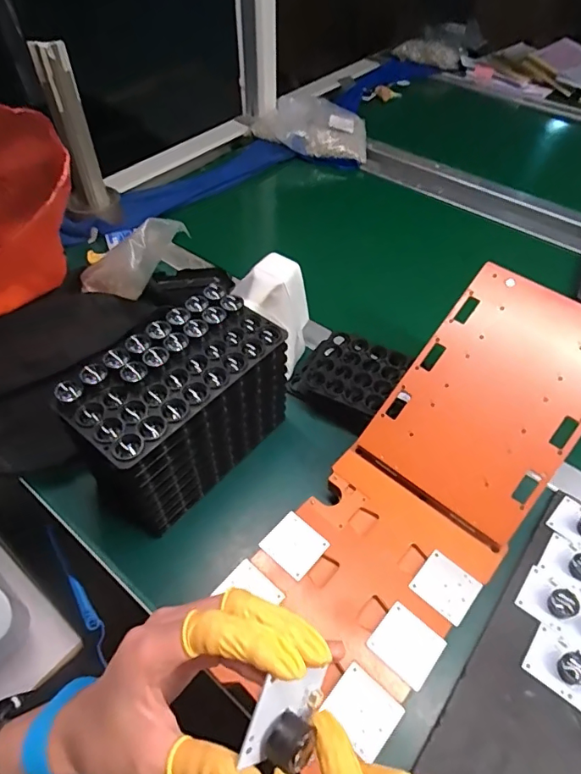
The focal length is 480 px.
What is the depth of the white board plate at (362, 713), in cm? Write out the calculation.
Edge pixels: (333, 687), (388, 739)
Physical size ≈ 5.6 cm
Apparent size = √((388 - 333)² + (739 - 687)²) = 76 px
Distance from the camera = focal length · physical size / apparent size = 480 · 5.6 / 76 = 35.4 cm
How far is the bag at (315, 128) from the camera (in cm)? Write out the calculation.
Edge pixels: (249, 124), (366, 140)
Physical size ≈ 24.5 cm
Apparent size = √((366 - 249)² + (140 - 124)²) = 118 px
Distance from the camera = focal length · physical size / apparent size = 480 · 24.5 / 118 = 99.7 cm
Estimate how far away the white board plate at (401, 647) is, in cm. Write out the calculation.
Edge pixels: (379, 623), (433, 668)
Physical size ≈ 5.6 cm
Apparent size = √((433 - 379)² + (668 - 623)²) = 70 px
Distance from the camera = focal length · physical size / apparent size = 480 · 5.6 / 70 = 38.4 cm
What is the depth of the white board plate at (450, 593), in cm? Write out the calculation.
Edge pixels: (419, 569), (470, 607)
Physical size ≈ 5.5 cm
Apparent size = √((470 - 419)² + (607 - 569)²) = 64 px
Distance from the camera = focal length · physical size / apparent size = 480 · 5.5 / 64 = 41.2 cm
